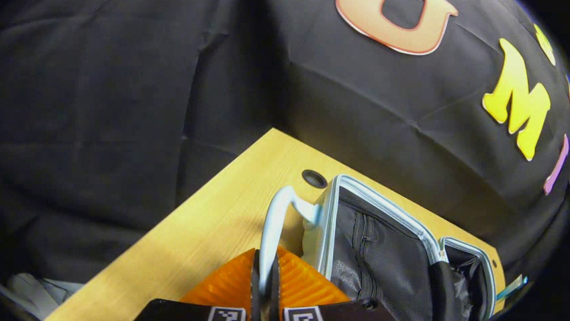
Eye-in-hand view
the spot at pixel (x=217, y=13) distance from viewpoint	14 in
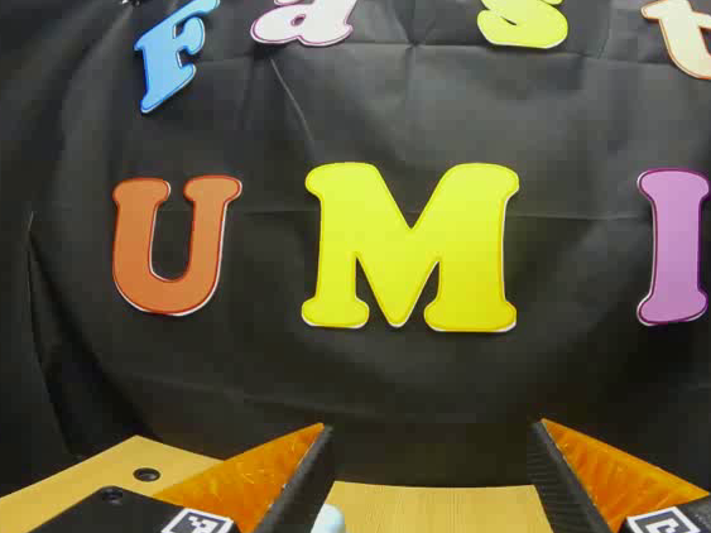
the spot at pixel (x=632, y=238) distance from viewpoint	21 in
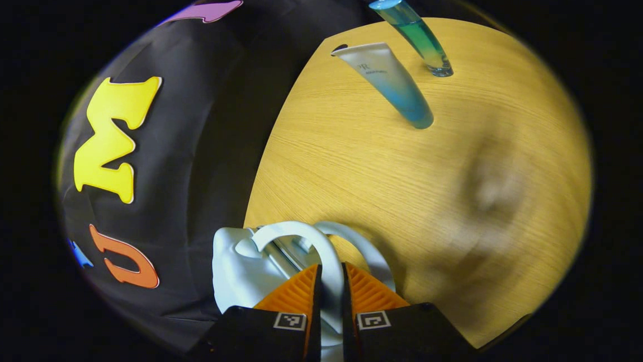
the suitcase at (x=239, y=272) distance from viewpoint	5 in
